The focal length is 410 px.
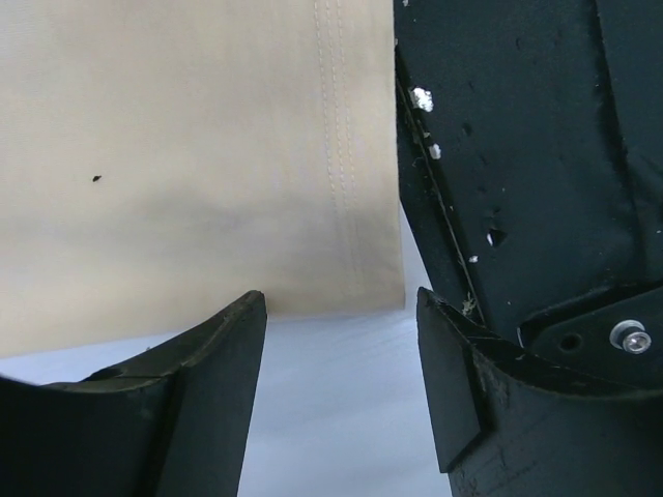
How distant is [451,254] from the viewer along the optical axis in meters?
0.155

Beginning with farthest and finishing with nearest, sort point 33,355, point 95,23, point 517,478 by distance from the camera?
point 33,355 → point 95,23 → point 517,478

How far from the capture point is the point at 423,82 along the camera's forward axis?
0.134 meters

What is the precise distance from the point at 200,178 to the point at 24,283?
0.284 ft

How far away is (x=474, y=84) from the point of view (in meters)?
0.134

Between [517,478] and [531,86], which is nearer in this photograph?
[517,478]

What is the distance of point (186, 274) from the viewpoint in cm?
15.9

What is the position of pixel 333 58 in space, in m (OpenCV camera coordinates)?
(-0.001, -0.063, 0.133)

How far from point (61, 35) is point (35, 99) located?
0.024 m

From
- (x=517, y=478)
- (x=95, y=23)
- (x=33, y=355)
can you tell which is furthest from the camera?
(x=33, y=355)

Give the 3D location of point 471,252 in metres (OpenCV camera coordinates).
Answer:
(0.051, 0.001, 0.154)

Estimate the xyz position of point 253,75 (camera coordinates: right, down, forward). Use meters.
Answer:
(-0.028, -0.059, 0.136)

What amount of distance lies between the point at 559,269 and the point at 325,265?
0.295ft

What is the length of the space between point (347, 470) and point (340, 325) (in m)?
0.078

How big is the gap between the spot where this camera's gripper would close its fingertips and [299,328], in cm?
2.7

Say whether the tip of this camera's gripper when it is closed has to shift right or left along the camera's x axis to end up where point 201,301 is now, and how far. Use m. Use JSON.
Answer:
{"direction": "left", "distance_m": 0.055}

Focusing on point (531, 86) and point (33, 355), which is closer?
point (531, 86)

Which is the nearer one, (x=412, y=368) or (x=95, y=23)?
(x=95, y=23)

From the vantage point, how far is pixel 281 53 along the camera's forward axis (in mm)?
133

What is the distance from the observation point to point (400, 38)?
0.130 m

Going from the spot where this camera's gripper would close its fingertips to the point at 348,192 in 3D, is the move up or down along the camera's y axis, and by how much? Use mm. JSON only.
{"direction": "up", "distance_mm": 40}

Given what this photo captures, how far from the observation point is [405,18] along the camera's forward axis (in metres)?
0.128

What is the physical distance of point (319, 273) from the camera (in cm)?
15.9

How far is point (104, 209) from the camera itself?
0.151m

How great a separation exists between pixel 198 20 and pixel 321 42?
0.041 metres

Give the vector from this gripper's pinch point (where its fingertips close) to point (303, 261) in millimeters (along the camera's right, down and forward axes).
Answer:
(-14, -14, 8)

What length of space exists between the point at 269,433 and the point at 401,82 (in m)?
0.157
